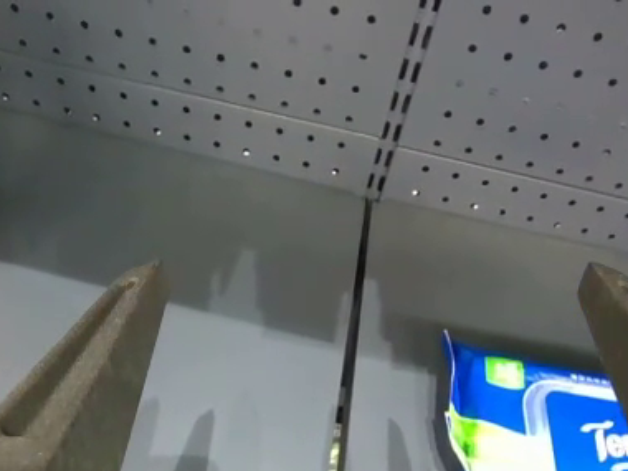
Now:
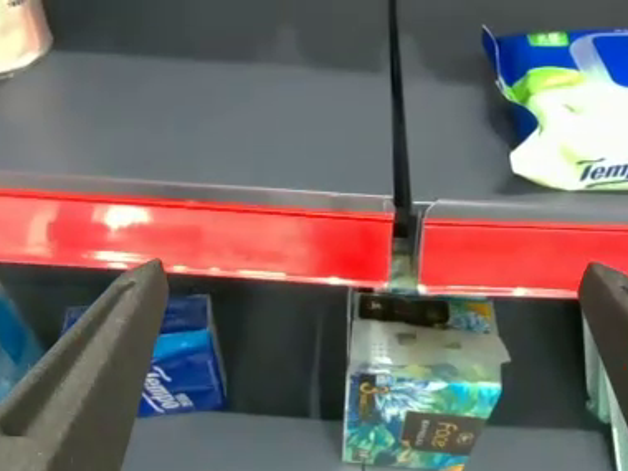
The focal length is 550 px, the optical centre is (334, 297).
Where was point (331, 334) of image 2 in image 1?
hidden
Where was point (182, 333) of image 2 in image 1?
out of view
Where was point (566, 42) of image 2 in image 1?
[521, 383]
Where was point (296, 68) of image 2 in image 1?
[249, 324]
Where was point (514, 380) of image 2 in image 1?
out of view
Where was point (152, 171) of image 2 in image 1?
out of view
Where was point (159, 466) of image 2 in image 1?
out of view
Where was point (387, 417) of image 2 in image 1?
out of view
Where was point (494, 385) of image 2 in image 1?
out of view
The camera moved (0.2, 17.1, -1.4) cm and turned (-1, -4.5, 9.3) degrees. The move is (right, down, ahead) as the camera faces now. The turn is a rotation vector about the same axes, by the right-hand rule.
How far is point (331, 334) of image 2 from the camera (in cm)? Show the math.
In image 1: hidden, so can't triangulate
Estimated depth ≈ 72.7 cm
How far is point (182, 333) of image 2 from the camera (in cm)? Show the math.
In image 1: out of view, so can't triangulate
Estimated depth ≈ 54.7 cm
